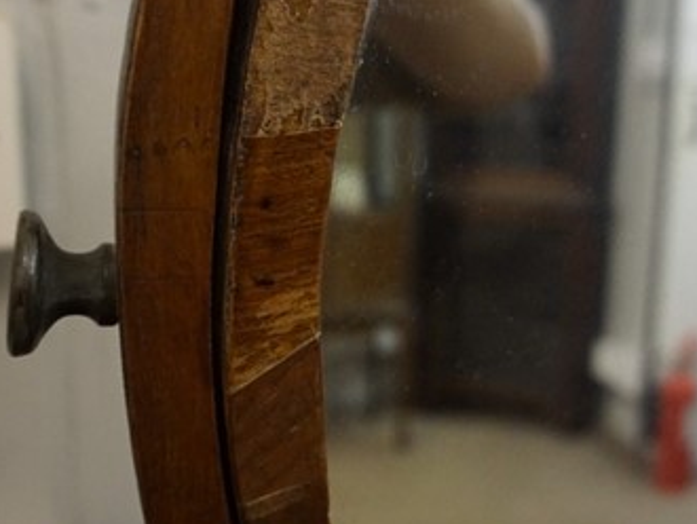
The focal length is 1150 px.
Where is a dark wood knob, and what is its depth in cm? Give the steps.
Position in the image: (55, 284)
Edge pixels: (7, 330), (110, 244)
Apparent size = √((110 − 7)² + (330 − 244)²) = 134 px
Actual size ≈ 3.6 cm
Depth = focal length × actual size / apparent size = 1150 × 3.6 / 134 = 30.9 cm
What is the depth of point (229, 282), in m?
0.289
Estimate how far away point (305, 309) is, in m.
0.296
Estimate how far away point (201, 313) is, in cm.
29.0
